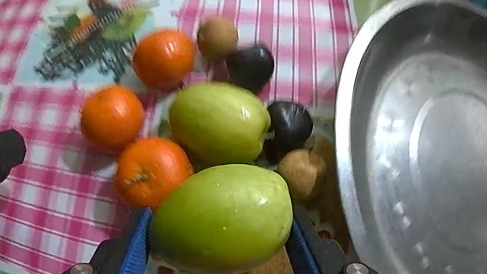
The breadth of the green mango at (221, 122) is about 0.048 m.
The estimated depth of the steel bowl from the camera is 0.157 m.
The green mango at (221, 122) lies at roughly 0.141 m from the camera.
